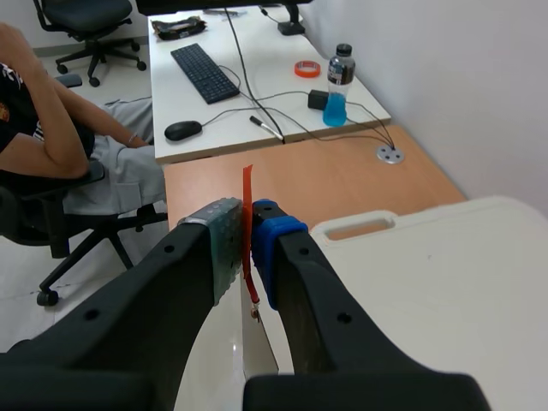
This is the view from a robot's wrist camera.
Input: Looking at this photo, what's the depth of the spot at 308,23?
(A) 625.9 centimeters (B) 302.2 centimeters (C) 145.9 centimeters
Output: C
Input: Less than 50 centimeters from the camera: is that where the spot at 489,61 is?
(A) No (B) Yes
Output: A
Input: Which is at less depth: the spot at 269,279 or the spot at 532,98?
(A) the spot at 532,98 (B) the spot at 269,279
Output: B
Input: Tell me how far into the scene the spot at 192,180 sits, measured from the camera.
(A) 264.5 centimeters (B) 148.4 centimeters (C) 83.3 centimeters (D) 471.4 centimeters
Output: C
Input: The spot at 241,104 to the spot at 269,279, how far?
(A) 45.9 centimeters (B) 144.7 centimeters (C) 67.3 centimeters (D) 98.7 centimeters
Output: D
